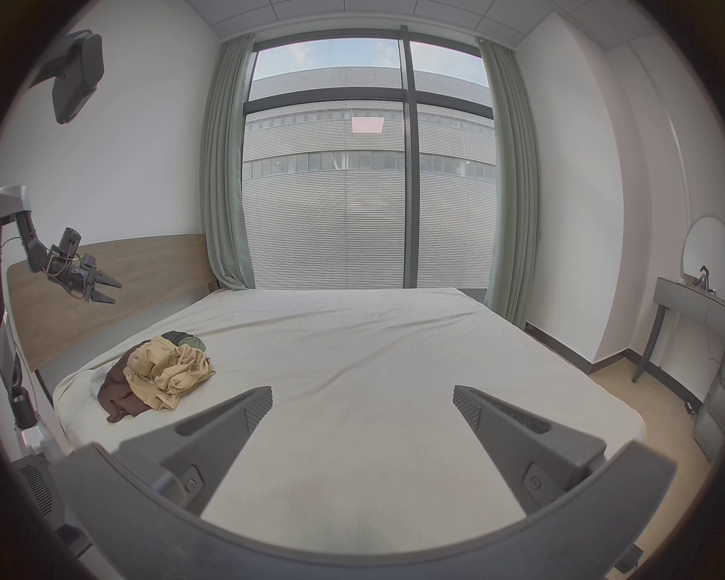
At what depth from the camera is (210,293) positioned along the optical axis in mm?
1338

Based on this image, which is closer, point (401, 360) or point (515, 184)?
point (401, 360)

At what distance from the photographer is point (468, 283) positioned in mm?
1513

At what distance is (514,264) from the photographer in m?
1.34

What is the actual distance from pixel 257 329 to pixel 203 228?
112.7cm

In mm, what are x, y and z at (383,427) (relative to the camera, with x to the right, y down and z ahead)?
(45, 292, 369)

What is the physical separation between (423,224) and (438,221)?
0.12m

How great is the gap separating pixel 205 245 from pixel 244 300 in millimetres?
611

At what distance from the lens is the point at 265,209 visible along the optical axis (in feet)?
4.60

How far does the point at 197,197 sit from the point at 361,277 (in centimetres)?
152.8

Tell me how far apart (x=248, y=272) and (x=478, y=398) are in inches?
67.02

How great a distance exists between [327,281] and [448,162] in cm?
136.3

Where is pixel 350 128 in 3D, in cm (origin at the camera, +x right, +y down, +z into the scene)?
(-9.3, -128.8, 127.7)

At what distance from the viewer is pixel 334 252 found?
1541 millimetres

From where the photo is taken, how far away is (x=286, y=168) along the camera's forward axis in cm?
132.9

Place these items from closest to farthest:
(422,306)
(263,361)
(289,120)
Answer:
(263,361)
(422,306)
(289,120)

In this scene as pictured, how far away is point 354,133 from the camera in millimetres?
1291

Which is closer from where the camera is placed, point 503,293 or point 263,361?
point 263,361

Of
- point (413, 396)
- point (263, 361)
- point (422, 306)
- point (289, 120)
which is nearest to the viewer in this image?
point (413, 396)

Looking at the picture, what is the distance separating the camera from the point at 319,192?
140.5 cm

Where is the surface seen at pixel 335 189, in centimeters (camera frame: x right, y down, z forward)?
(-20.5, -78.3, 140.8)

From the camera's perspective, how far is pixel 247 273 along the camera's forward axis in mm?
1453

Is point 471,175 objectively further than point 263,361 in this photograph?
Yes
